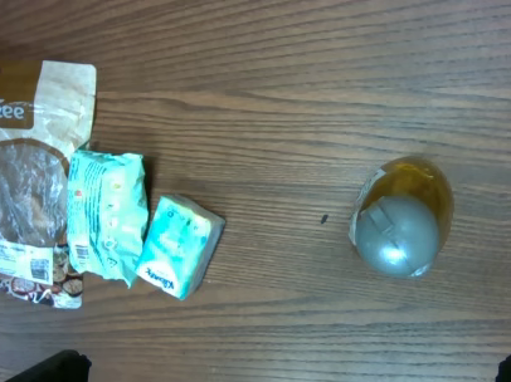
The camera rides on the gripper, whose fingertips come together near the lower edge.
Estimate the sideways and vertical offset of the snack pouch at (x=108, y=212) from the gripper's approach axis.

left by 16.4cm, then down by 6.2cm

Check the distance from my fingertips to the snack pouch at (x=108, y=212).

approximately 30.0cm

